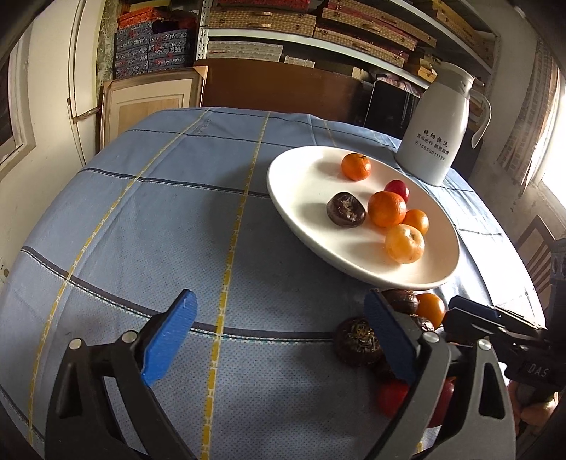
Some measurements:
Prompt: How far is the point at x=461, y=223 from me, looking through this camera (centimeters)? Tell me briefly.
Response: The depth is 32.0 cm.

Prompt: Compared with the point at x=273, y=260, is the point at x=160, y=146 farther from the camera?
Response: yes

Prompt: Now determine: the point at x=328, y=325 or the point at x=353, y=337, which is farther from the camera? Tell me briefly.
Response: The point at x=328, y=325, I'd say.

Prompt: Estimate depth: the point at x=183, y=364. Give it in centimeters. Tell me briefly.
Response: Maybe 11.7 cm.

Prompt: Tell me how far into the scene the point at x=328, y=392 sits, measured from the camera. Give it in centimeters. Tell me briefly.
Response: Somewhere near 11.8 cm.

